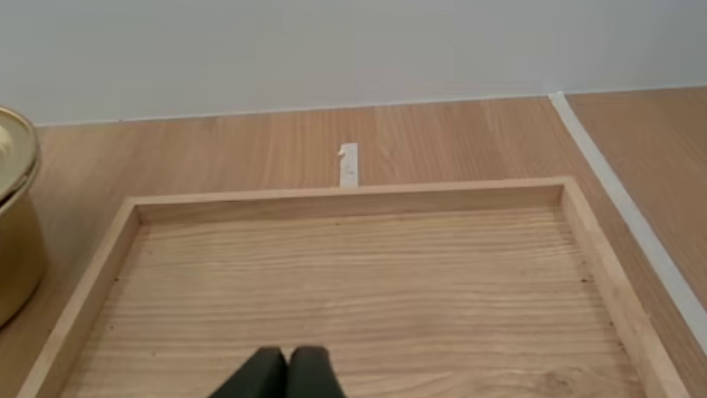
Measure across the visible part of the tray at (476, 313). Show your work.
True span ≈ 26.1 cm
Edge pixels: (48, 337), (646, 316)
Span in pixels = √((646 − 48)² + (337 − 316)²) = 598 px
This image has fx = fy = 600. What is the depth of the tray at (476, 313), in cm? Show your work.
Depth = focal length × true span / span in pixels = 600 × 26.1 / 598 = 26.2 cm
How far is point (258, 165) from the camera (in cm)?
42.0
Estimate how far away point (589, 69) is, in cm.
46.9
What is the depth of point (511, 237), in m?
0.33
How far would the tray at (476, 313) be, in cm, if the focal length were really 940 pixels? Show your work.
Depth = focal length × true span / span in pixels = 940 × 26.1 / 598 = 41.0 cm
